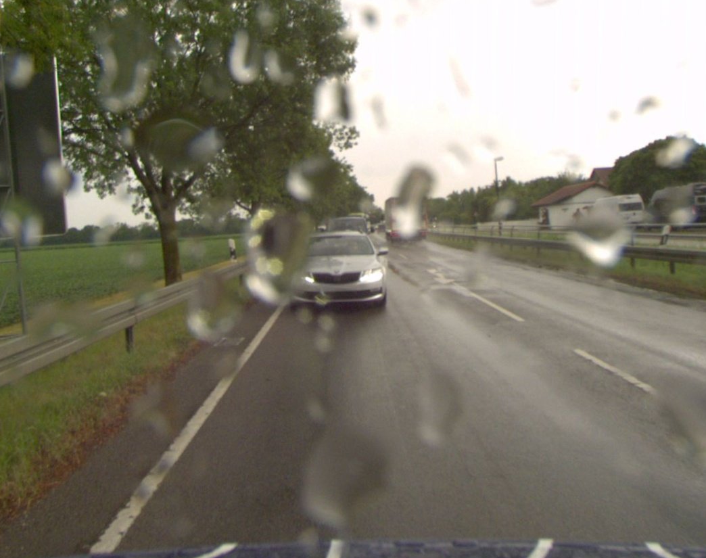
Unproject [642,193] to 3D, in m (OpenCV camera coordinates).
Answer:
(22.41, -6.82, 48.09)

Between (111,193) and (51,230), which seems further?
(111,193)

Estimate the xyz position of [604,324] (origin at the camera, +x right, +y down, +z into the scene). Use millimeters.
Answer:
(3789, 661, 9506)

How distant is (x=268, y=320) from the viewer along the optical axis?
35.5ft

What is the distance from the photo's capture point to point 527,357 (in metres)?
7.52

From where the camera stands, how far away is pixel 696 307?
36.5 feet

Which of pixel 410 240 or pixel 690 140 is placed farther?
pixel 690 140

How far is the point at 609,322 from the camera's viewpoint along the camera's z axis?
983 cm

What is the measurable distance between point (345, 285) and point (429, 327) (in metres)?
1.61

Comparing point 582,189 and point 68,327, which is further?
point 582,189

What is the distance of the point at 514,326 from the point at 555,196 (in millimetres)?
61307

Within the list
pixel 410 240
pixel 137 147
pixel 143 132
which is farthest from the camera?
pixel 410 240

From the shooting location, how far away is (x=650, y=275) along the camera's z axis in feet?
51.4

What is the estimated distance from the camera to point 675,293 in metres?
12.7

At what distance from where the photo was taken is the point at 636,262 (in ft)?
54.3

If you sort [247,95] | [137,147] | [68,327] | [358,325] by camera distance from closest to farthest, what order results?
[358,325]
[68,327]
[137,147]
[247,95]

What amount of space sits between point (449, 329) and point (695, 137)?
46.7 m

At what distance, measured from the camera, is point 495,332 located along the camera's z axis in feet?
30.5

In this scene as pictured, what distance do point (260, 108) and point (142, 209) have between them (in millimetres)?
7477

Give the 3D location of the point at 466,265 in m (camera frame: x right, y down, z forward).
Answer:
(4.12, -0.55, 22.73)

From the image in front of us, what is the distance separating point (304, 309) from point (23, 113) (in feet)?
17.3

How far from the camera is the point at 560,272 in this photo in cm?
1973

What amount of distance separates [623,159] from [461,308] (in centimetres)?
4558
